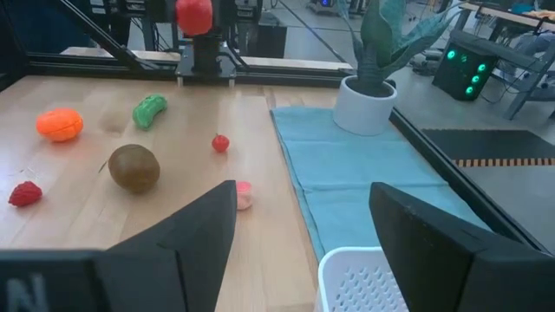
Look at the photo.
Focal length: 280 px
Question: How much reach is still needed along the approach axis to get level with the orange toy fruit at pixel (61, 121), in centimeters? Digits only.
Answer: 27.5

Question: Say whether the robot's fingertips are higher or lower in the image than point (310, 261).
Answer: higher

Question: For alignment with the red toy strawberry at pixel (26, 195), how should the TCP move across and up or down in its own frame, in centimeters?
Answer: 27.7 to the left and 9.0 down

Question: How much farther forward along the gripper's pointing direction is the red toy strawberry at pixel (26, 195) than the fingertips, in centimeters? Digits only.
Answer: 16.6

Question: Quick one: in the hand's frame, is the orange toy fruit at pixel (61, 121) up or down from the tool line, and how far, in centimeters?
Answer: 3.7 down

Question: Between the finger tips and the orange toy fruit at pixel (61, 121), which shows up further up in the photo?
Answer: the orange toy fruit at pixel (61, 121)

